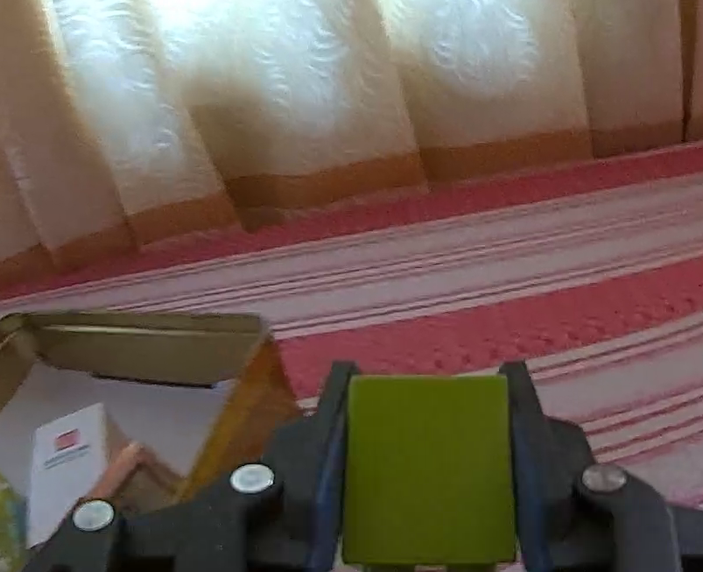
The image puts the spot at <544, 24> at a depth of 35.8 cm.
Seen from the camera, of the spot at <594, 494> and the spot at <149, 283> the further one is the spot at <149, 283>.
The spot at <89, 36> has a depth from the camera of 33.0 cm.
Of the two, the spot at <225, 216> and the spot at <398, 438>, the farther is the spot at <225, 216>.
